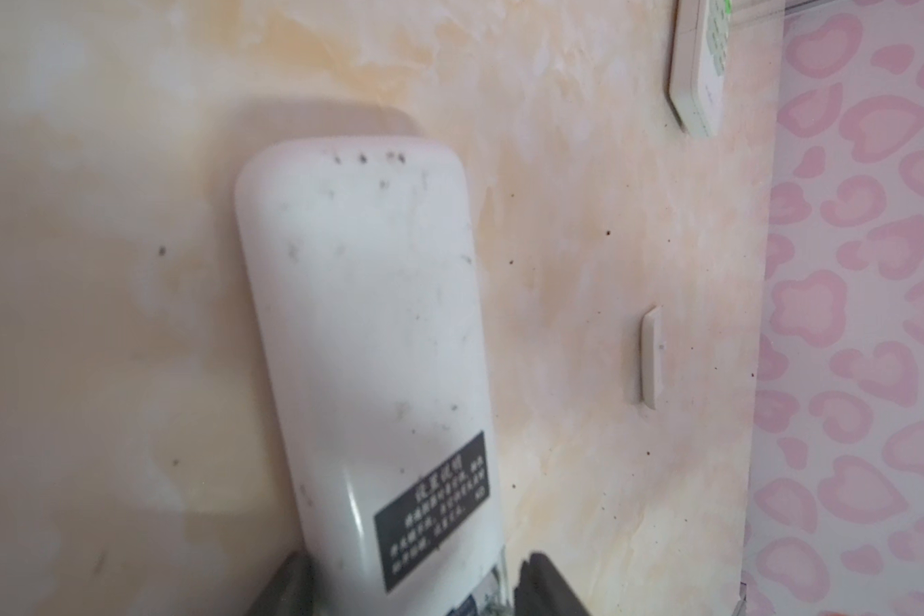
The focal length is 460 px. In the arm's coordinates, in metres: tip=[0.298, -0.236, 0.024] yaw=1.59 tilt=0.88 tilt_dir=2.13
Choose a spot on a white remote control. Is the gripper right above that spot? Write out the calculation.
White remote control: at (699, 58)
Spot straight below the gripper: (406, 582)
Gap right in the picture ≈ 0.219 m
Gap up in the picture ≈ 0.170 m
Picture right, in the arm's axes = (cos(yaw), sin(yaw)) = (cos(1.59), sin(1.59)) = (-0.019, 1.000)
Picture up, in the arm's axes = (-sin(yaw), cos(yaw)) = (-1.000, -0.019)
Move = gap right × picture right + gap up × picture up = 0.219 × (-0.019, 1.000) + 0.170 × (-1.000, -0.019) = (-0.174, 0.216) m
Goal = tip + move = (0.298, -0.236) + (-0.174, 0.216) = (0.124, -0.020) m
Length of the move = √((-0.174)² + 0.216²) = 0.277 m
Lined up (within 0.02 m)? 0.277 ≥ 0.02, so no
